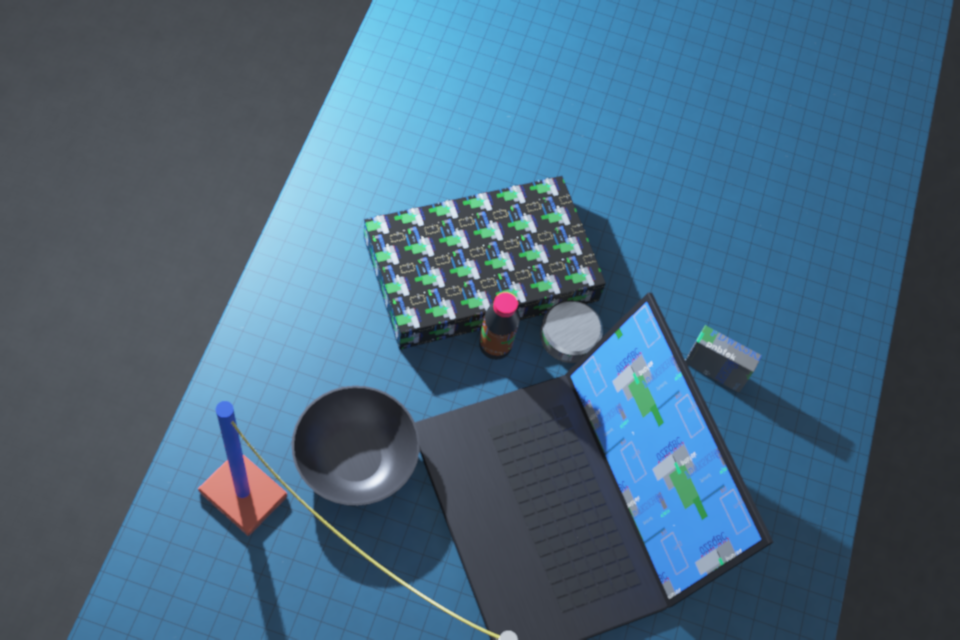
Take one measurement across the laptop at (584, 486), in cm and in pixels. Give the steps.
True size ≈ 37.2 cm
Opposite edges: (456, 549), (715, 423)
Size in the image = sqrt((715 - 456)^2 + (549 - 423)^2) = 288 px
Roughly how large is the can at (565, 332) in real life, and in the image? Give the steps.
True size ≈ 8.8 cm
Opposite edges: (547, 351), (590, 308)
Size in the image = sqrt((590 - 547)^2 + (351 - 308)^2) = 61 px
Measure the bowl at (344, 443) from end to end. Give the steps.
True size ≈ 16.5 cm
Opposite edges: (292, 439), (418, 451)
Size in the image = sqrt((418 - 292)^2 + (451 - 439)^2) = 127 px
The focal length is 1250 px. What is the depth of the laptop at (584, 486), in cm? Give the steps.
Distance = focal length * true size / size in the image = 1250 * 37.2 / 288 = 161.5 cm
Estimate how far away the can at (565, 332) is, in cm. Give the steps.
Distance = focal length * true size / size in the image = 1250 * 8.8 / 61 = 180.3 cm
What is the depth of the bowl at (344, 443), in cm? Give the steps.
Distance = focal length * true size / size in the image = 1250 * 16.5 / 127 = 162.4 cm
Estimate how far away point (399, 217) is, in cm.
177.1
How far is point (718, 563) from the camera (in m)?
1.516
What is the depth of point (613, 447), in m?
1.661
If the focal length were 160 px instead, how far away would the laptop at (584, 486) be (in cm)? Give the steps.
Distance = focal length * true size / size in the image = 160 * 37.2 / 288 = 20.7 cm
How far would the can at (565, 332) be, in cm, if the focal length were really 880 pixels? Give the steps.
Distance = focal length * true size / size in the image = 880 * 8.8 / 61 = 127.0 cm
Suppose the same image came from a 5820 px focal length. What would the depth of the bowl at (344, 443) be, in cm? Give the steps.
Distance = focal length * true size / size in the image = 5820 * 16.5 / 127 = 756.1 cm
